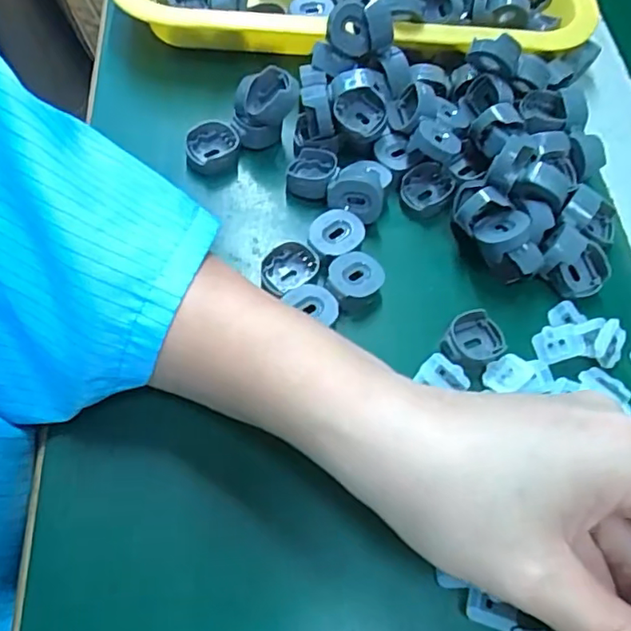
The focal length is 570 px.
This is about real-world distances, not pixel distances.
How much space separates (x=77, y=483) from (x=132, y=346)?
0.071 meters

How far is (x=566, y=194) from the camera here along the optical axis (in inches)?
11.71

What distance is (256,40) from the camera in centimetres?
34.0

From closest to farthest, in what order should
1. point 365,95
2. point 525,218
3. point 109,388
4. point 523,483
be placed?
point 523,483
point 109,388
point 525,218
point 365,95

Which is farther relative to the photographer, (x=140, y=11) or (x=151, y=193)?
(x=140, y=11)

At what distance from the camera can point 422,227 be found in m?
0.313

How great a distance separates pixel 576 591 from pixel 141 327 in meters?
0.158

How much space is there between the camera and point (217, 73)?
35.5 centimetres

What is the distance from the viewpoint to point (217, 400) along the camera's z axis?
21.9 cm

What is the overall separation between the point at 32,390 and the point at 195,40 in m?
0.238

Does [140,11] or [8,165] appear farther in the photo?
[140,11]

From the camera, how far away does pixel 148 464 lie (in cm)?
23.9

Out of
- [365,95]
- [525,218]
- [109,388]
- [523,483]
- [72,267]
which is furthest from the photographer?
[365,95]

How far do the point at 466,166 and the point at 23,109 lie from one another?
0.231 metres

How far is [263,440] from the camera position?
24.6 cm

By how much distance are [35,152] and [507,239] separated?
20.4 cm

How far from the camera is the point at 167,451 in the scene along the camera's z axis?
243mm

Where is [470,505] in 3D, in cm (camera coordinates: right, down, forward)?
(4.4, 5.3, 16.1)

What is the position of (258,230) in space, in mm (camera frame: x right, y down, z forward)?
(-30, -45, 299)

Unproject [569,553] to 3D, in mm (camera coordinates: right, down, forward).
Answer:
(72, 68, 162)

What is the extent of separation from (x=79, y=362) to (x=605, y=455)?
17.6cm

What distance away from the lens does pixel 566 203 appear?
298 millimetres

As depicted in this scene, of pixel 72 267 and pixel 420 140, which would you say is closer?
pixel 72 267
